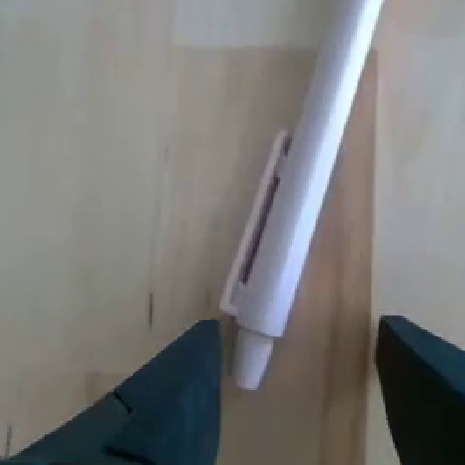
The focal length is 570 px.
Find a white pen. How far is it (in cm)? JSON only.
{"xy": [257, 296], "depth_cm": 10.6}
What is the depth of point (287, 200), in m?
0.107
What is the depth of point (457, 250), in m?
0.108
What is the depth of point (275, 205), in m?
0.108
